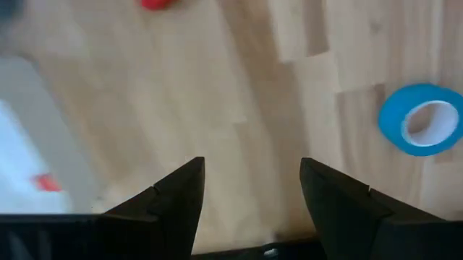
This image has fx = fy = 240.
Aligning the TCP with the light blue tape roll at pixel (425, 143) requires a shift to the right.
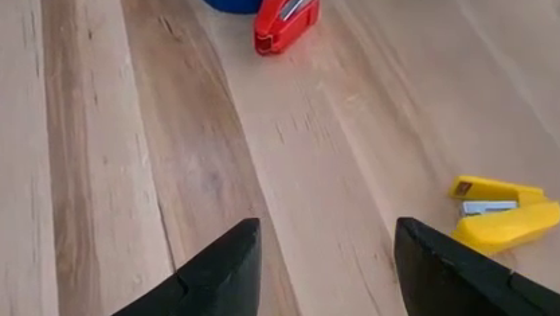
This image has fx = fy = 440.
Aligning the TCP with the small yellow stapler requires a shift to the right.
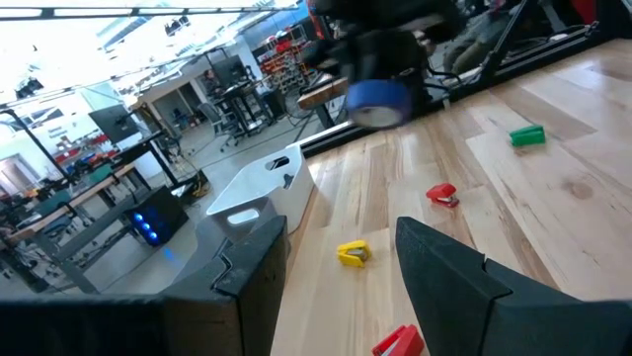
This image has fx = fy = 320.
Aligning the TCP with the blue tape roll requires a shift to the right.
